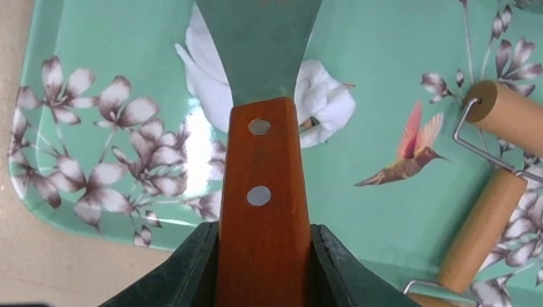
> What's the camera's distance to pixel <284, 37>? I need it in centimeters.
22.0
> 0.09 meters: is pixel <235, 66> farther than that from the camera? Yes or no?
yes
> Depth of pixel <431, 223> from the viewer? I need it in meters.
0.358
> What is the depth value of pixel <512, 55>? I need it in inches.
12.9
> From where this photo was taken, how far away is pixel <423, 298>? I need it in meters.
0.356
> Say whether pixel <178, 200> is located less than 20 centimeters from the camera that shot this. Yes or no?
no
